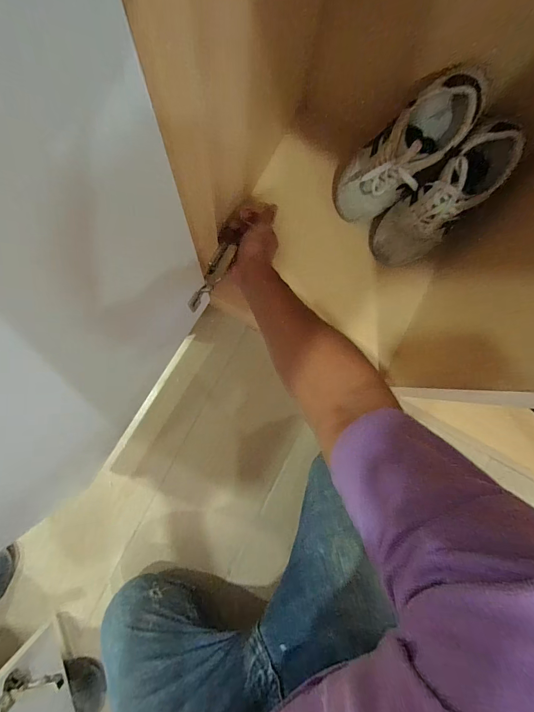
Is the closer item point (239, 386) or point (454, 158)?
point (454, 158)

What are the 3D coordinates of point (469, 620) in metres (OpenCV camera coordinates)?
(0.090, 0.118, 0.150)

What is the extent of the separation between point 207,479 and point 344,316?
416 mm

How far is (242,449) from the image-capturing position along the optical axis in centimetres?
68.1

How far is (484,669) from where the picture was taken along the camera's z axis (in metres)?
0.136

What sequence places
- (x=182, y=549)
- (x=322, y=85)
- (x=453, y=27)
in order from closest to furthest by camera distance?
(x=453, y=27), (x=322, y=85), (x=182, y=549)

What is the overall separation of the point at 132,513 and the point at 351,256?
2.111 ft

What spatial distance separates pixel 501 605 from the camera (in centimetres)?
14.6

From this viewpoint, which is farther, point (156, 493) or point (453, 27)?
point (156, 493)

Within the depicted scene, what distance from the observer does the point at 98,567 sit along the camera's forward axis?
642mm

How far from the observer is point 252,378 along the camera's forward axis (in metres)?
0.685

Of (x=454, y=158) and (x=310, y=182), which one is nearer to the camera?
(x=454, y=158)

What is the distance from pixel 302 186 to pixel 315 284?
0.592 ft

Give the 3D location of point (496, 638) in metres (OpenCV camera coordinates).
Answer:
(0.096, 0.117, 0.140)

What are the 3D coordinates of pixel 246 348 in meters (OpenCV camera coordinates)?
(-0.043, -0.014, 0.685)

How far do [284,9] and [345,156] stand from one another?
0.235 metres

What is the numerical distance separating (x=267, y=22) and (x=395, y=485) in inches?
28.05

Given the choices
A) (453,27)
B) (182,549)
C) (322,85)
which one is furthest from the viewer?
(182,549)

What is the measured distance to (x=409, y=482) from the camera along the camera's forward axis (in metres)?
0.229

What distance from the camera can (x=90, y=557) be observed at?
640 millimetres

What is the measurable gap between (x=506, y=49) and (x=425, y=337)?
1.268 ft

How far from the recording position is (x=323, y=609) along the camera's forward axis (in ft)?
1.506

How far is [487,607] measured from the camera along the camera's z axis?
0.486 ft
